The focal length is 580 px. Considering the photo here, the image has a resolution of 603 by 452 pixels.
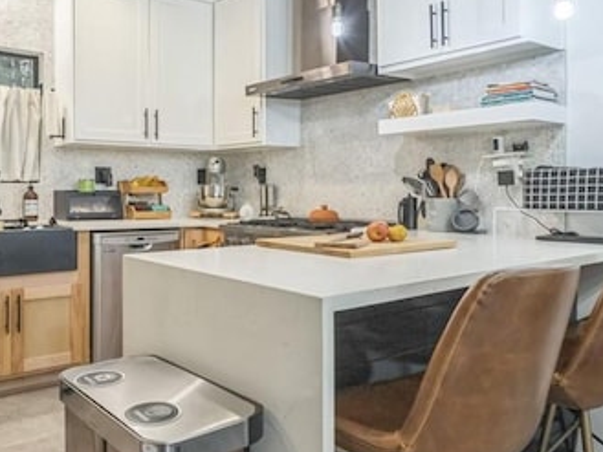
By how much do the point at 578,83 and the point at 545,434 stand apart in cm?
147

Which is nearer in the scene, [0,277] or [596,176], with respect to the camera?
[596,176]

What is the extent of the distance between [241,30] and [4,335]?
249 centimetres

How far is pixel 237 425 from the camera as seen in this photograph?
4.00 feet

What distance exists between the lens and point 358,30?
3.38m

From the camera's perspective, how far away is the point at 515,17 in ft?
8.33

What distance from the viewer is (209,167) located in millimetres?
4497

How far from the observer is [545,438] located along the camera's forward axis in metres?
2.22

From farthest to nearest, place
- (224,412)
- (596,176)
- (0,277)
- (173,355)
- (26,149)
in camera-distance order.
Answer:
(26,149) > (0,277) > (596,176) > (173,355) > (224,412)

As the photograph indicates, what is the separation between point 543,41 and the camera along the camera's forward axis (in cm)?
261

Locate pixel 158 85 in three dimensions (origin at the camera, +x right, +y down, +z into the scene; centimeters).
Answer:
(-101, -99, 392)

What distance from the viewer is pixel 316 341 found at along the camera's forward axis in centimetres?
119

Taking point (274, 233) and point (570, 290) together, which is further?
point (274, 233)

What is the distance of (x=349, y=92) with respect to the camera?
3.74m

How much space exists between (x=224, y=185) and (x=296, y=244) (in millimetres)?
2661

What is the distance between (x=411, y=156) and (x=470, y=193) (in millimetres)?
446

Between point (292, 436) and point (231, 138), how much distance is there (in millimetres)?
3068

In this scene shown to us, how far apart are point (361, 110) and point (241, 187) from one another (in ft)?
4.30

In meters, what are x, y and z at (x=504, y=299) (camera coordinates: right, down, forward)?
(0.38, 0.13, 1.17)

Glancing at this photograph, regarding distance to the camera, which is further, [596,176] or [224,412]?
[596,176]

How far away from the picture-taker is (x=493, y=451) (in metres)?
1.28

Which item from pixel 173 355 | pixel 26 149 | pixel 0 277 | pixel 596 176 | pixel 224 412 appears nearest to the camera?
pixel 224 412

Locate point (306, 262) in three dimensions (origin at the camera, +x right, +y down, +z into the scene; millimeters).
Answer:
(8, 104, 1734)
